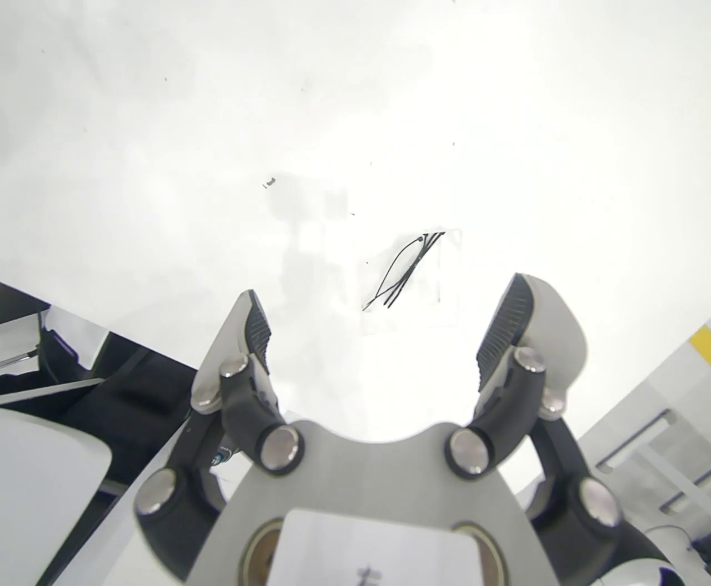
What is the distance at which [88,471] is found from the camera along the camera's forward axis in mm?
227

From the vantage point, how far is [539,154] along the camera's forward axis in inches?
9.36

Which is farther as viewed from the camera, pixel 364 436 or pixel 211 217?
pixel 364 436

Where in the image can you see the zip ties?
[405, 269]

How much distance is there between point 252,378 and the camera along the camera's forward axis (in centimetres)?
7.8

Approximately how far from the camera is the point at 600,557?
0.051 metres

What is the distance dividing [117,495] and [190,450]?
375mm

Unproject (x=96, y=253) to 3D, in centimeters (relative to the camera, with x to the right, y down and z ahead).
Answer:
(-24.7, -1.8, 21.8)

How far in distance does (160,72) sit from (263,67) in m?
0.076

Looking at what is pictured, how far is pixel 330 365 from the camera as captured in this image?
0.904 feet

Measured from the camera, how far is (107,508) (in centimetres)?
25.3

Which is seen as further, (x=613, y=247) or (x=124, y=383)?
(x=124, y=383)

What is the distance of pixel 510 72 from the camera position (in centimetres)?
21.6

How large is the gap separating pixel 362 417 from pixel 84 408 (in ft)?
1.668

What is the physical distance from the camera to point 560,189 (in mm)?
250

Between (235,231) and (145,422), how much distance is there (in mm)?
506

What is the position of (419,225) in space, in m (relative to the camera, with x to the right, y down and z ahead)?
(0.041, -0.048, 0.243)
